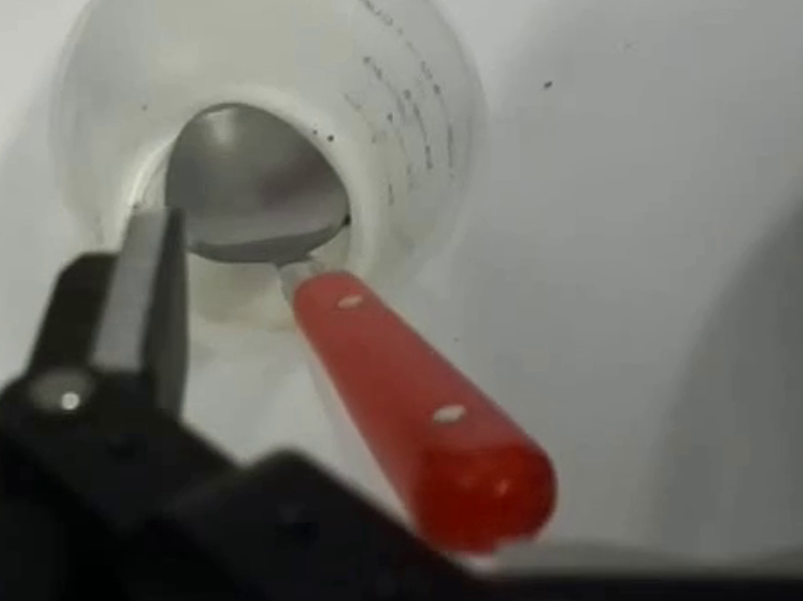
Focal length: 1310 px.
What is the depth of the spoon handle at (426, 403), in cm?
18.3
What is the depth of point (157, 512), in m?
0.096
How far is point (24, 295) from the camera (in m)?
0.317
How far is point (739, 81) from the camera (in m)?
0.351
